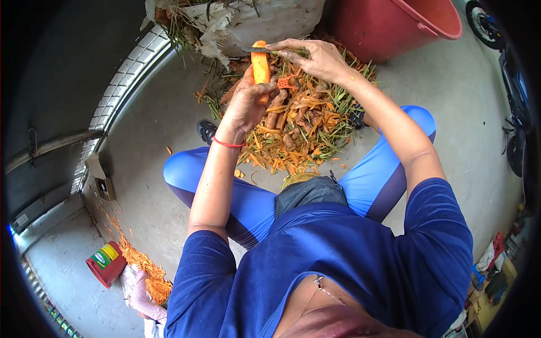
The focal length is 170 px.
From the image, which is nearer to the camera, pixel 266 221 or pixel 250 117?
pixel 250 117

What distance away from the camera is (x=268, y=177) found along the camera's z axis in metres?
0.88

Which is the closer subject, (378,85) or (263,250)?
(263,250)

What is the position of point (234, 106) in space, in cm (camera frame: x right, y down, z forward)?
(-6.2, -10.6, 27.1)

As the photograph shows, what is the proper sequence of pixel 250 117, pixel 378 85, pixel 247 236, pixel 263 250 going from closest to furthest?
pixel 263 250 → pixel 250 117 → pixel 247 236 → pixel 378 85

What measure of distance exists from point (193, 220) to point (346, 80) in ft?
1.27

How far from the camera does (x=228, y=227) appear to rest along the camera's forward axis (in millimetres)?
427

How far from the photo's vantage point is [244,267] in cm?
21.4

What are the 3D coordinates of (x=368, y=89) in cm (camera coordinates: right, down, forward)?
(16.9, -14.0, 24.6)

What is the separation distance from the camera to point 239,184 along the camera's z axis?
44.1cm

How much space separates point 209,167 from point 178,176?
0.09 metres

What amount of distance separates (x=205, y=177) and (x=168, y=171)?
0.12 metres

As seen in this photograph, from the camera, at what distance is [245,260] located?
0.762 ft

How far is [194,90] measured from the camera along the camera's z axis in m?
0.78

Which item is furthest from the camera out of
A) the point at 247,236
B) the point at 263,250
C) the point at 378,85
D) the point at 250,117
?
the point at 378,85

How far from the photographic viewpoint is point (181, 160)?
1.125 ft

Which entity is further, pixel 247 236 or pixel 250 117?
pixel 247 236

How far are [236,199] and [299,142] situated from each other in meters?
0.42

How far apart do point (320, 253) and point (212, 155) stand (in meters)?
0.24

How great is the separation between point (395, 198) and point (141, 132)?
52.51 inches

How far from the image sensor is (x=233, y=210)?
1.326ft

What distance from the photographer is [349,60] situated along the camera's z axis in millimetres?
612

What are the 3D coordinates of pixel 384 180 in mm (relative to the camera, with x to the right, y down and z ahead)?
(266, 25, 346)
